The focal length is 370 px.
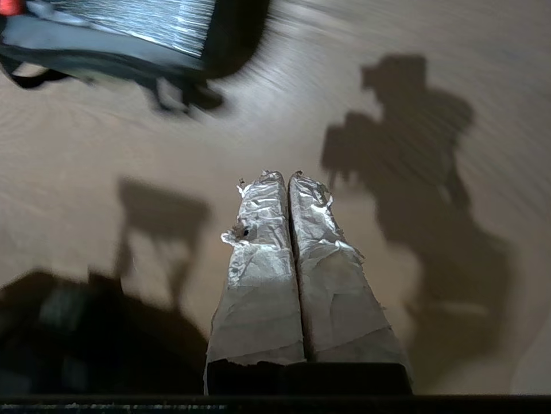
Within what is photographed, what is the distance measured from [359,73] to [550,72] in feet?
0.691

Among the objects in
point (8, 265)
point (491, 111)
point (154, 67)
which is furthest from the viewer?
point (8, 265)

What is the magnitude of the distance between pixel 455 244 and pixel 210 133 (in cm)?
36.7

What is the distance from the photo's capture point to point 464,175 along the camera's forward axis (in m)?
0.487

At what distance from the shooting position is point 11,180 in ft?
1.823

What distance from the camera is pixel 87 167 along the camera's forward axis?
0.534m

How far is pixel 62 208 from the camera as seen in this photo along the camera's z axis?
0.563 metres

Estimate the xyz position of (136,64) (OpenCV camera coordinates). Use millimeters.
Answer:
(-128, -131, 335)

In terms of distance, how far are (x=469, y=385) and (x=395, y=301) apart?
19.6 cm

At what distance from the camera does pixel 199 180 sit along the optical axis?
52.5 centimetres

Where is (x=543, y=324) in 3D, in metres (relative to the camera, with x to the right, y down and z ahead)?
(0.380, 0.167, 0.544)

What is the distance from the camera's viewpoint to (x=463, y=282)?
1.763 feet

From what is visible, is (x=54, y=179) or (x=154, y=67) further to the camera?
(x=54, y=179)

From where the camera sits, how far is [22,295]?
639 mm

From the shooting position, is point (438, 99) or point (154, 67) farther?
point (438, 99)

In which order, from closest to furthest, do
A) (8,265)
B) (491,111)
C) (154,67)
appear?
(154,67)
(491,111)
(8,265)

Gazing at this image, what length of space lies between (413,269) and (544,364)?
0.827 feet

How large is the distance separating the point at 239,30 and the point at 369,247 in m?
0.335

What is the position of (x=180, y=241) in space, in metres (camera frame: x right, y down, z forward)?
(-0.147, 0.053, 0.563)

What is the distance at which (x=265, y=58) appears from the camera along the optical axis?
1.509 ft

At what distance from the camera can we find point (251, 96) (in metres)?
0.477

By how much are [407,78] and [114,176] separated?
0.419 metres
